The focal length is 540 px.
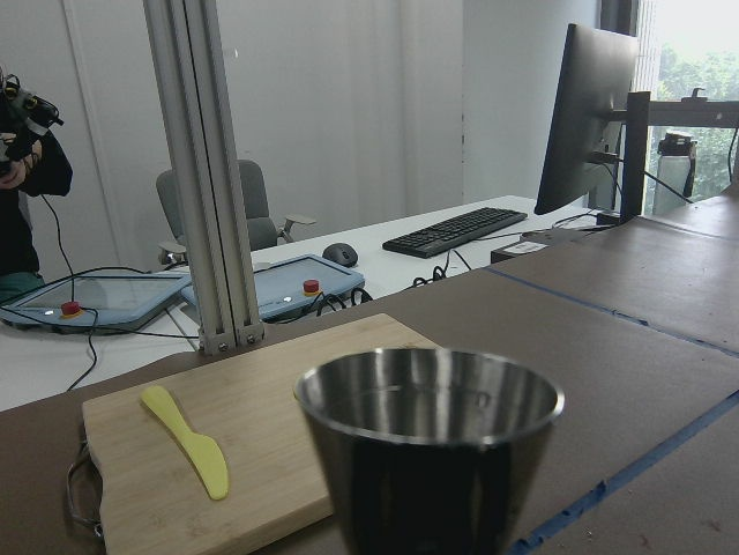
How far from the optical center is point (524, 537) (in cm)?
34.1

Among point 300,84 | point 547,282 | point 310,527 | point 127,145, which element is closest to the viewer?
point 310,527

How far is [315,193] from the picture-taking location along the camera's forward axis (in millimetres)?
2803

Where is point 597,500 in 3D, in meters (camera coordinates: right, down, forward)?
(0.156, 0.150, 0.367)

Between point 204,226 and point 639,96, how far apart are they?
90.8 cm

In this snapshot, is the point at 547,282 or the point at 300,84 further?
the point at 300,84

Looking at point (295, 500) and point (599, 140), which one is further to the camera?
point (599, 140)

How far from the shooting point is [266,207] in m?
2.27

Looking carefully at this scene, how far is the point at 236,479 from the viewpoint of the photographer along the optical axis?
381mm

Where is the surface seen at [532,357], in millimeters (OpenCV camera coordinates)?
(168, 80, 556)

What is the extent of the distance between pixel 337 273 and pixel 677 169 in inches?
31.78

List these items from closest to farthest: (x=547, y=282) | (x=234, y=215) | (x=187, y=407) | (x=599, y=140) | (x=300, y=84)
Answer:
(x=187, y=407)
(x=234, y=215)
(x=547, y=282)
(x=599, y=140)
(x=300, y=84)

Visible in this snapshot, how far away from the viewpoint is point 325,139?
275.5 centimetres

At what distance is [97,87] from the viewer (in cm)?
212.3

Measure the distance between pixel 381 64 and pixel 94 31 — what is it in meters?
1.25

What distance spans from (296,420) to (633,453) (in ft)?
0.87

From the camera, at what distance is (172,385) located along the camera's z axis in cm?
50.7

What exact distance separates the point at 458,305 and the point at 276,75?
2.17 metres

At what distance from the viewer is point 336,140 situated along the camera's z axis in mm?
2793

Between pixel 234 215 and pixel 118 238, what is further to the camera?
pixel 118 238

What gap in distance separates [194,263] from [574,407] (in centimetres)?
39.2

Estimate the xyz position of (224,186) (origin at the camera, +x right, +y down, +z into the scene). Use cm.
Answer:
(-14.9, -9.6, 55.1)

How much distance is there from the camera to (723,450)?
40.6 centimetres
